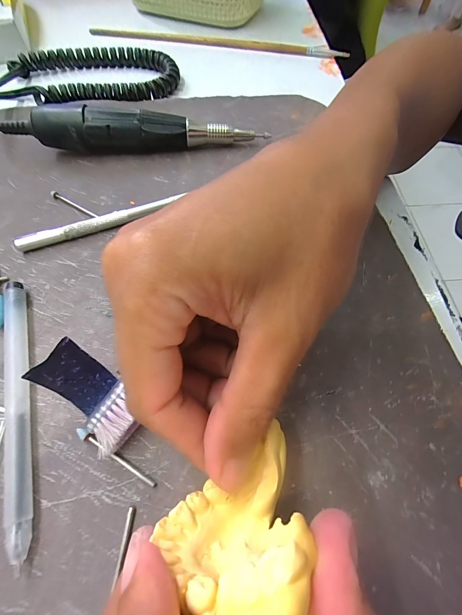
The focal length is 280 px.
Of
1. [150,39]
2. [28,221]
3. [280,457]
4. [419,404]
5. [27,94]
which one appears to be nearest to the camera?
[280,457]

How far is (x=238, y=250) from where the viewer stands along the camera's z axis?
0.252 ft

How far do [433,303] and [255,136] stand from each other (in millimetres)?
173

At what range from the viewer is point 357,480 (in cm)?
12.2

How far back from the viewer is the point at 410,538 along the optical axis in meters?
0.113

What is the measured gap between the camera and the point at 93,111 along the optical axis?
0.199m

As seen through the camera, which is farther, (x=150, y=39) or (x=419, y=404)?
(x=150, y=39)

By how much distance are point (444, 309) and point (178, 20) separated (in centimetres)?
41.1

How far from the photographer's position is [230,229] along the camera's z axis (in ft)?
0.251

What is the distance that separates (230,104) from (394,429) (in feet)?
0.896

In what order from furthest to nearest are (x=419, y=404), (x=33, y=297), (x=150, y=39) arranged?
(x=150, y=39) → (x=33, y=297) → (x=419, y=404)

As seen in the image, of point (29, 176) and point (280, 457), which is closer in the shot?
point (280, 457)

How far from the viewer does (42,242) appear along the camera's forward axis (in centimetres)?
17.4

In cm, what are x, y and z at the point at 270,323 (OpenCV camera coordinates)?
(1.2, 0.5, 8.5)

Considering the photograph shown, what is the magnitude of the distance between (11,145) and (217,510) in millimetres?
287

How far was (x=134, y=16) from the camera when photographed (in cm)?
34.3

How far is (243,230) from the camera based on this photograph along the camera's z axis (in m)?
0.077

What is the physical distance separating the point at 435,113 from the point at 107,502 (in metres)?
0.312

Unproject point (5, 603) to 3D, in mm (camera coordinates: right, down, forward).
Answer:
(-82, 107, 103)

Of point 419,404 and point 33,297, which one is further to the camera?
point 33,297

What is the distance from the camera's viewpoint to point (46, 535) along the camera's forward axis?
113 mm

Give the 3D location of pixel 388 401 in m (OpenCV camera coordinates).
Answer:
(0.076, 0.046, 0.138)

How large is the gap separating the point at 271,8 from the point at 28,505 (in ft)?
1.715
